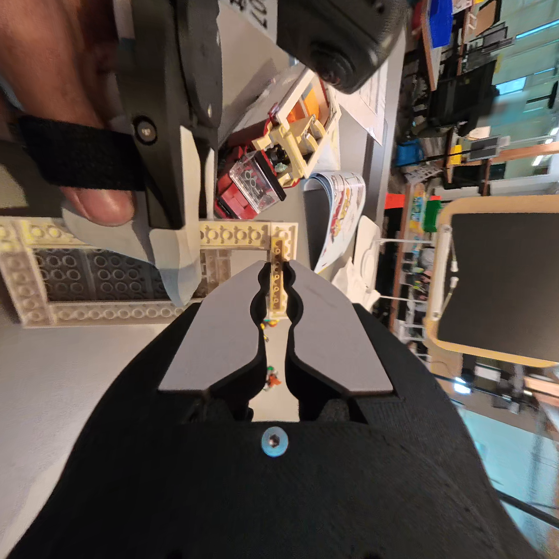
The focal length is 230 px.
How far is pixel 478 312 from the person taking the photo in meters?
0.50

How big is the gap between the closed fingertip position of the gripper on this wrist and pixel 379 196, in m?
0.59

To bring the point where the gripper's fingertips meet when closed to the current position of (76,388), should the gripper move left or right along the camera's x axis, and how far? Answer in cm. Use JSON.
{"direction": "left", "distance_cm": 14.1}

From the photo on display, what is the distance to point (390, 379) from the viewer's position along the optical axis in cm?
6.6

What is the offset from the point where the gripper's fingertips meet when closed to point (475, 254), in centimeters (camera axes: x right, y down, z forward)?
(42.0, -4.6, 35.8)

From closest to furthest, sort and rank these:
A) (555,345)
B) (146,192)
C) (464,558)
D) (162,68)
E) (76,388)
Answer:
(464,558) → (162,68) → (146,192) → (76,388) → (555,345)

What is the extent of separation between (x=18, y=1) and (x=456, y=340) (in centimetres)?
68.1

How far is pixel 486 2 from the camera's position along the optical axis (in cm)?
352.3

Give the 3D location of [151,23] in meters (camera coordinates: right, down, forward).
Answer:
(-0.039, -0.078, 0.071)

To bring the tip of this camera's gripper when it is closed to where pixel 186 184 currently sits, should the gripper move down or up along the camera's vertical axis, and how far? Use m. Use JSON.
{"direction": "up", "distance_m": 0.033}

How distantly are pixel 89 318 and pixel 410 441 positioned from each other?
0.535 feet

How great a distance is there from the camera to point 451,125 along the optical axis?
3.16 meters

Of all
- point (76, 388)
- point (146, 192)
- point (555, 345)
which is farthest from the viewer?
point (555, 345)

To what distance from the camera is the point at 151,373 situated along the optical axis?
0.223ft

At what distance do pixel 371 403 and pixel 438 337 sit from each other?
0.59 m

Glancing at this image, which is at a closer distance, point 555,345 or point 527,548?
point 527,548

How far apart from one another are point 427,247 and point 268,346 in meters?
2.54

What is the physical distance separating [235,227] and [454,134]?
470.8 centimetres

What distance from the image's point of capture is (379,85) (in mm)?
536

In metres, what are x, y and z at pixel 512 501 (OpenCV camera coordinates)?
(0.516, 0.492, 0.520)

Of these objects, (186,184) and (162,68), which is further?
(186,184)

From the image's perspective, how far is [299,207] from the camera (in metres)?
0.35

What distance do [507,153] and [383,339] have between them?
23.339 ft

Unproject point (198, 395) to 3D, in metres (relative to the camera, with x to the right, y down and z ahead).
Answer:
(-0.022, 0.031, 0.063)

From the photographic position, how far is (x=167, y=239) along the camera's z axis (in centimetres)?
10.5

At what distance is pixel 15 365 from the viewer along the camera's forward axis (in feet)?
0.46

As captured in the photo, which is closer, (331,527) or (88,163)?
(331,527)
